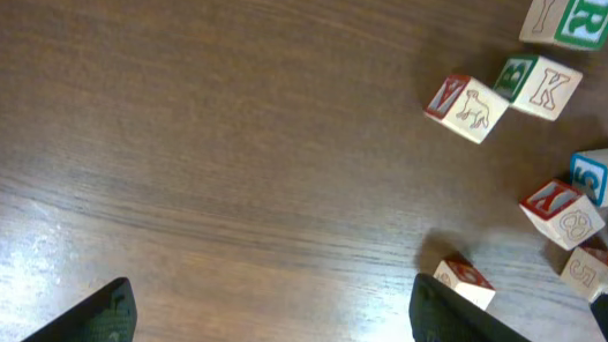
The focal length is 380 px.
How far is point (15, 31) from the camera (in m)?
0.23
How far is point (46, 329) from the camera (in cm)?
6.8
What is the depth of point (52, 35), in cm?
23.1
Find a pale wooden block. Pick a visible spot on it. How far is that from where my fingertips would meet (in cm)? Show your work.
Where the fingertips would meet: at (272, 296), depth: about 9.5 cm
Pale wooden block: at (467, 106), depth: about 22.1 cm
Forward = object depth - fingertip depth = 22.1 - 9.5 = 12.6 cm
Right of the fingertips: about 11.5 cm
Down from the fingertips: about -6.7 cm
Total distance = sqrt(forward^2 + right^2 + down^2) = sqrt(12.6^2 + 11.5^2 + (-6.7)^2) = 18.3 cm
